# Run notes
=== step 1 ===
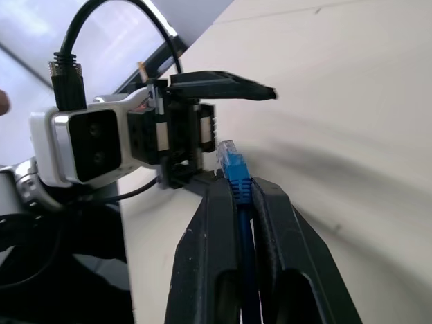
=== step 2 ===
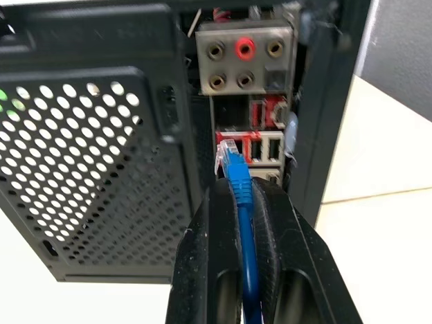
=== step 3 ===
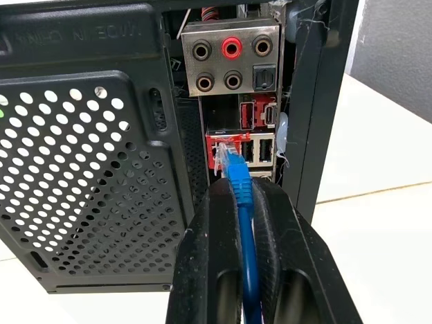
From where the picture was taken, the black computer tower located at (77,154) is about 5.1 in away.
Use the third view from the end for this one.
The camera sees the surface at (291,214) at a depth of 2.8 in.
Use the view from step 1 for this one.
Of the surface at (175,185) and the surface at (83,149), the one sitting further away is the surface at (175,185).
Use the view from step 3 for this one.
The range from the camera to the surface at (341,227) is 9.2 in.
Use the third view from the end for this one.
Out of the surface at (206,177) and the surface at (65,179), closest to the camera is the surface at (65,179).
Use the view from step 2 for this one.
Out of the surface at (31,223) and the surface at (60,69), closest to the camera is the surface at (60,69).
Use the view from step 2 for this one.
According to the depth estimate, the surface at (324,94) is 4.6 in from the camera.
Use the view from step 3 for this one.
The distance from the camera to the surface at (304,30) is 3.9 in.
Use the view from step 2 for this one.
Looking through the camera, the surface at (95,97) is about 4.7 in away.
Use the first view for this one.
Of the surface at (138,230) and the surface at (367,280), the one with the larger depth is the surface at (138,230).
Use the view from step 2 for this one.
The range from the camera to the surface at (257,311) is 2.6 in.
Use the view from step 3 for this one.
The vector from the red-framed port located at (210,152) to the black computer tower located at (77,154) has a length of 2.5 in.
